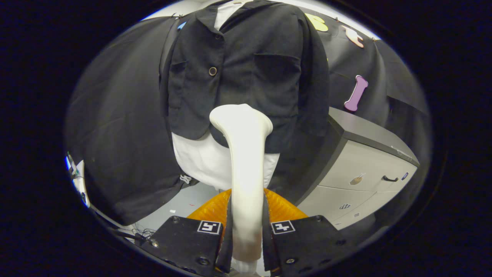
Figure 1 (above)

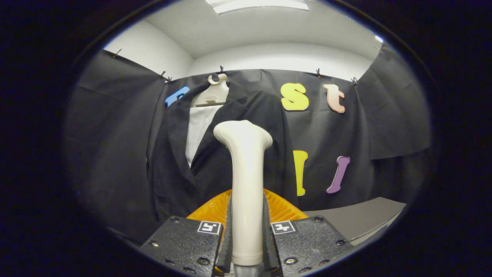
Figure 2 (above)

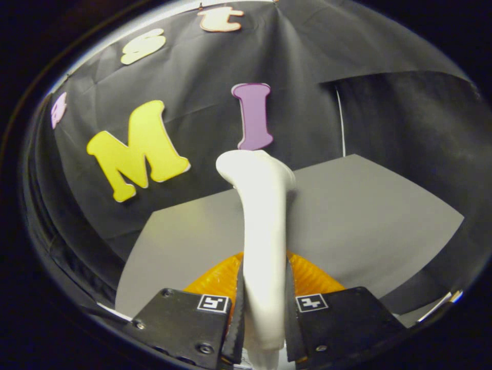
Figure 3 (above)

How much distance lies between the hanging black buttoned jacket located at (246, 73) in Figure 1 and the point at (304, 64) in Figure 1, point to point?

5.8 inches.

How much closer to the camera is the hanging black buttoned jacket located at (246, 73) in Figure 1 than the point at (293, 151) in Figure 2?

17.0 inches.

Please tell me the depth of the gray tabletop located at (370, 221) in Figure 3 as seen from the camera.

6.2 inches.

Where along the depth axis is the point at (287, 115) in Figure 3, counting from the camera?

20.4 inches.

